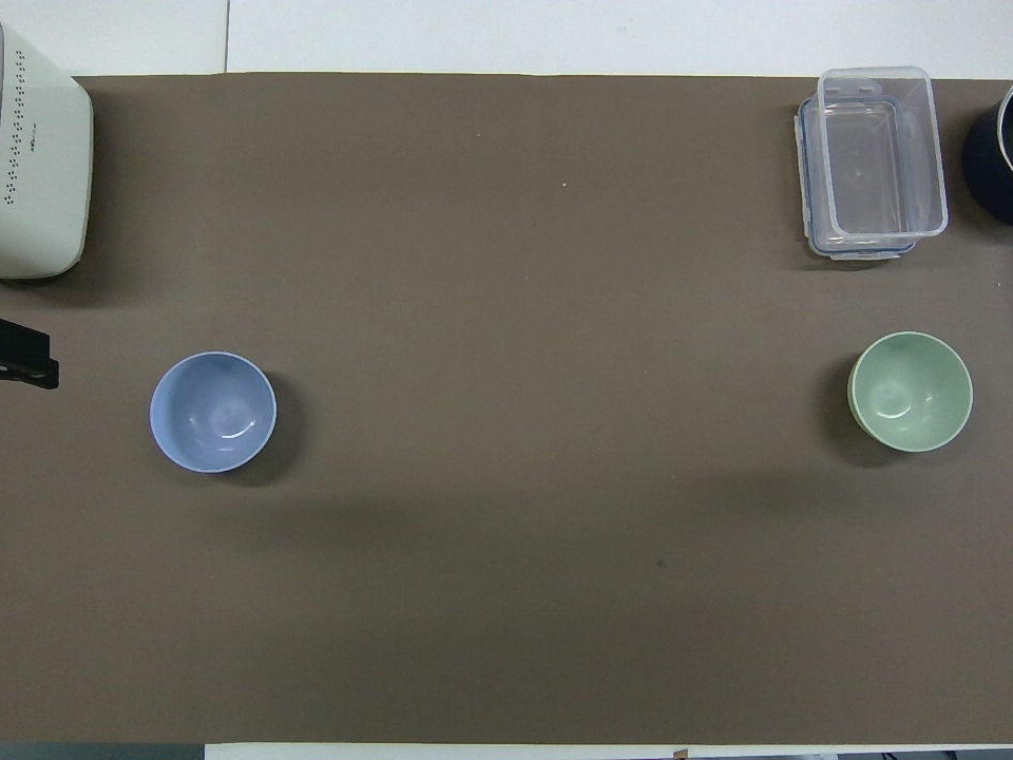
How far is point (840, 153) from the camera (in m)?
0.881
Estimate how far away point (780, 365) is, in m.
0.861
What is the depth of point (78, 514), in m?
0.842
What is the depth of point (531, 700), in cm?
81.6
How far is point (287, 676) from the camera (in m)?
0.817
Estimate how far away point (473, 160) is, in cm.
88.9
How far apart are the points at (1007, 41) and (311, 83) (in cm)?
87.3
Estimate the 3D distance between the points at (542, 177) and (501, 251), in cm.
10.5
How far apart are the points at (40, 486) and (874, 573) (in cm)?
97.6
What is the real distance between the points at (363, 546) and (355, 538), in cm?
1.3
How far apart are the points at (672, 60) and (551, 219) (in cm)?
25.6
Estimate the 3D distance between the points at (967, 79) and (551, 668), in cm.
87.5
